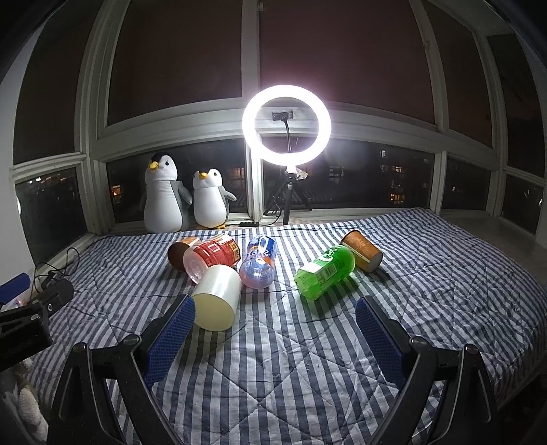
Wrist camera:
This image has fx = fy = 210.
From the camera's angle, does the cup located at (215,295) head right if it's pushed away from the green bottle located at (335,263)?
no

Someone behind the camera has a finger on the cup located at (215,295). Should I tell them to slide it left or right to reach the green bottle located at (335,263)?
right

